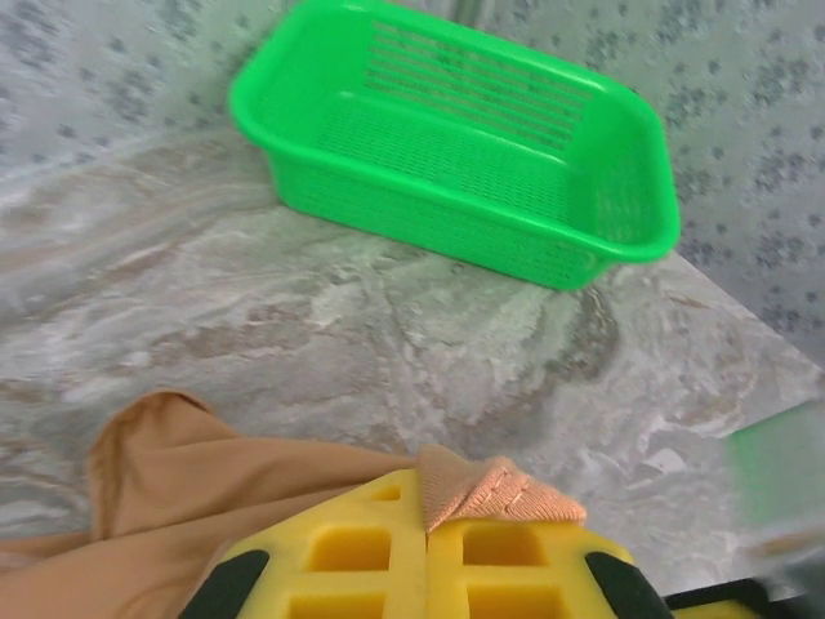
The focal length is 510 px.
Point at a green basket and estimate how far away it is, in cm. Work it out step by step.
Position in the image: (451, 213)
Opposite edges: (239, 74), (678, 209)
Apparent size = √((678 − 239)² + (209 − 74)²) = 459 px
Physical size ≈ 37.4 cm
Distance = focal length × physical size / apparent size = 510 × 37.4 / 459 = 41.6 cm
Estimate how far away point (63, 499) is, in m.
0.291
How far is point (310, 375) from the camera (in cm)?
37.0
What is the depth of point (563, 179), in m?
0.567
